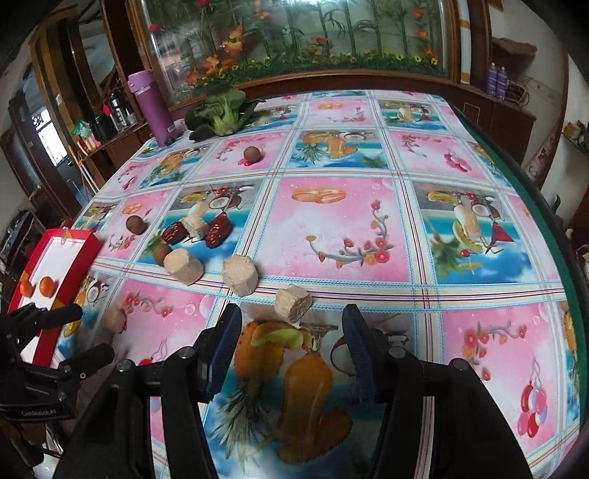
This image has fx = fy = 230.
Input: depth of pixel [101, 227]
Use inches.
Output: 11.2
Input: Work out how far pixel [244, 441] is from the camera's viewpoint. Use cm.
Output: 9.6
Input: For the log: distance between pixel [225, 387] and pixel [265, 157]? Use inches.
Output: 10.7
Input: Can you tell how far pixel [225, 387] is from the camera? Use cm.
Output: 12.1
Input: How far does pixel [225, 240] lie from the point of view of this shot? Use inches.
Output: 8.0
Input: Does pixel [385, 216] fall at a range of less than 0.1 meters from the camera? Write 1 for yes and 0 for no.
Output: 0
